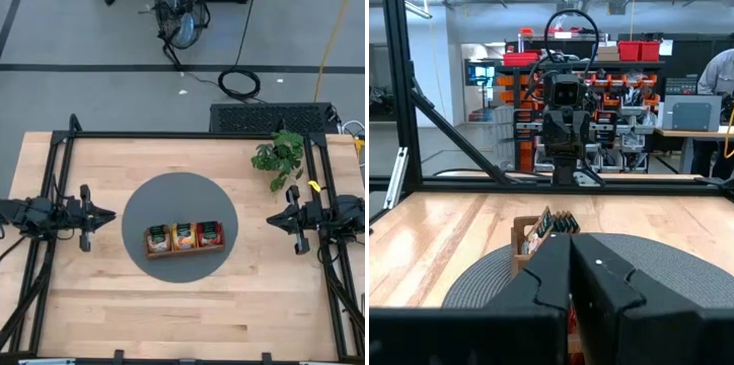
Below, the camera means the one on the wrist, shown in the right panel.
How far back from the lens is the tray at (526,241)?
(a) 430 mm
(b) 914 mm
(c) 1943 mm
a

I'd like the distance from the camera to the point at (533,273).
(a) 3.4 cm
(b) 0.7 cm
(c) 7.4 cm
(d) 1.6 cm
c

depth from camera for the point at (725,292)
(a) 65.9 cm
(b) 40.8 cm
b

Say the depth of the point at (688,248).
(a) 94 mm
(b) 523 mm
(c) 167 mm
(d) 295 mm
b

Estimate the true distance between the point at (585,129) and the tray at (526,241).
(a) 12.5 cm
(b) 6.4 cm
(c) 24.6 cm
c

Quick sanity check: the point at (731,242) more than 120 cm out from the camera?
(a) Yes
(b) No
b

